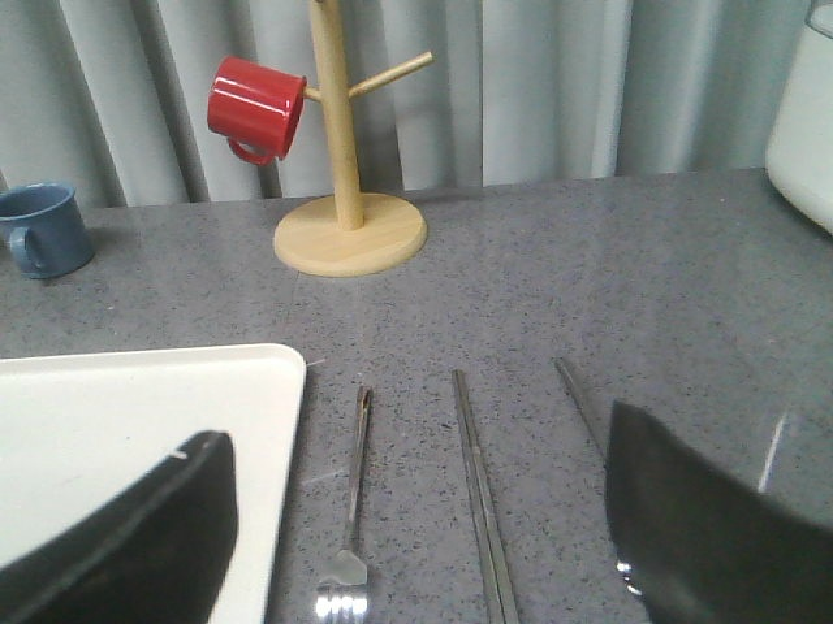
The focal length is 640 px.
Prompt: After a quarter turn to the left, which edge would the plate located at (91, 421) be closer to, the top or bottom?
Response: bottom

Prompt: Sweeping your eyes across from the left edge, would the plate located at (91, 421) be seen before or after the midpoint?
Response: before

